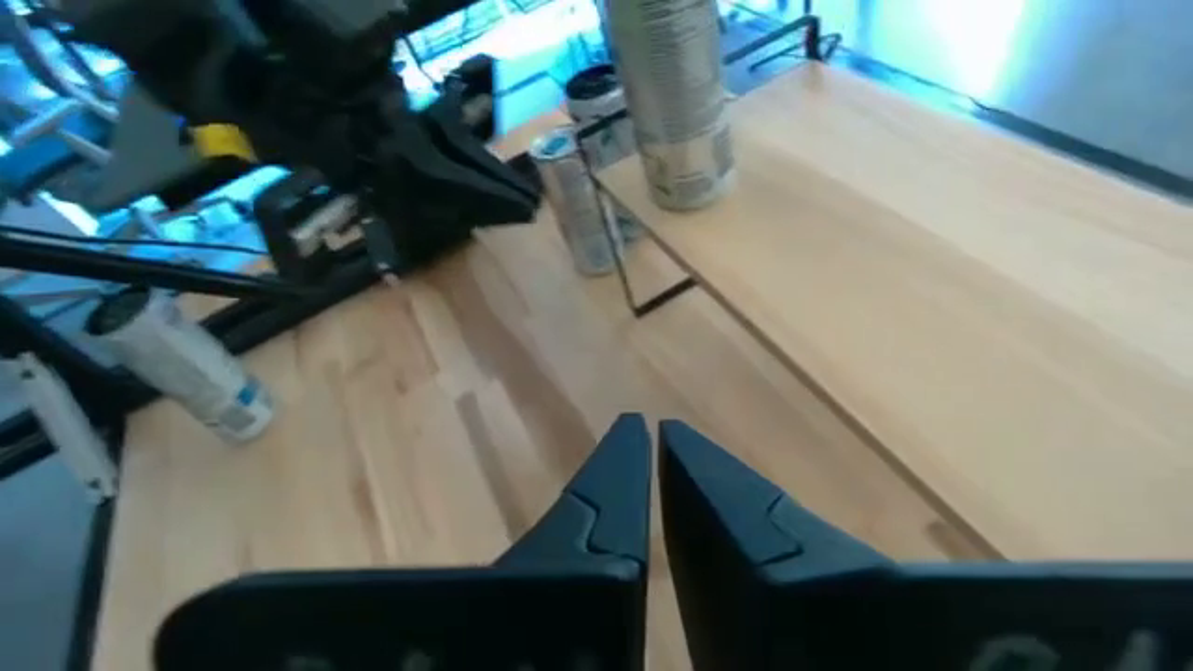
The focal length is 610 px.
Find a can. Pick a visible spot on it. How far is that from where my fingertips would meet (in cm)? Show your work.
Where the fingertips would meet: pixel (667, 437), depth ≈ 10.9 cm
Can: pixel (671, 94), depth ≈ 32.2 cm
Ahead = object depth - fingertip depth = 32.2 - 10.9 = 21.3 cm
Right of the fingertips ≈ 2.3 cm
Down from the fingertips ≈ -14.7 cm
Distance = √(ahead² + right² + down²) = √(21.3² + 2.3² + (-14.7)²) = 26.0 cm
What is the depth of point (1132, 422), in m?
0.226
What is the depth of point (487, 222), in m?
0.323
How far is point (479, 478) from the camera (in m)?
0.468
